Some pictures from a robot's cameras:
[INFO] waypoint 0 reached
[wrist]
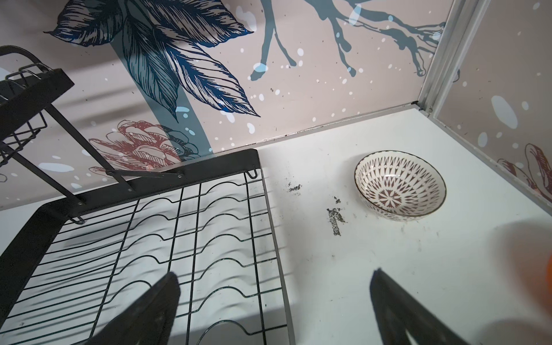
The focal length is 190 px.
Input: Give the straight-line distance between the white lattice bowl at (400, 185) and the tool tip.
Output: Estimated at 0.304 metres.
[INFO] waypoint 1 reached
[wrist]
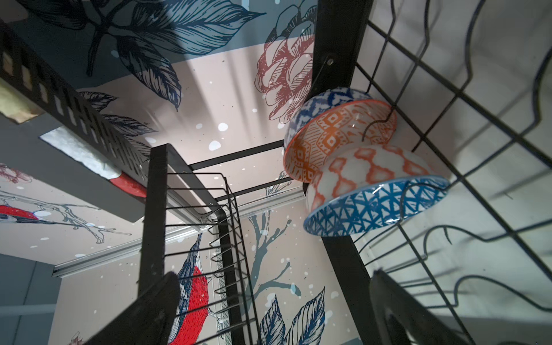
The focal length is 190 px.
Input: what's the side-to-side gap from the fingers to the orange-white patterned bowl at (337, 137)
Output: Should be 0.083 metres to the right.
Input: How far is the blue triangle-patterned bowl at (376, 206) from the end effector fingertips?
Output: The blue triangle-patterned bowl at (376, 206) is 0.163 metres away.
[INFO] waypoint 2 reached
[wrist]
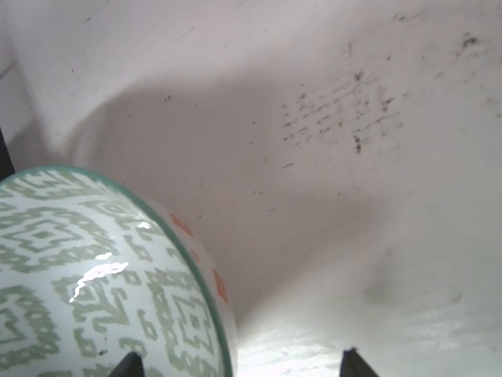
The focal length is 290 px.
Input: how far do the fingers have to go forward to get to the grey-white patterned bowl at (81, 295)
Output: The grey-white patterned bowl at (81, 295): 0.046 metres.
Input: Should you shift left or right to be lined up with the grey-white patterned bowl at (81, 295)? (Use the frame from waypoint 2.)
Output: Left, judging by the image.
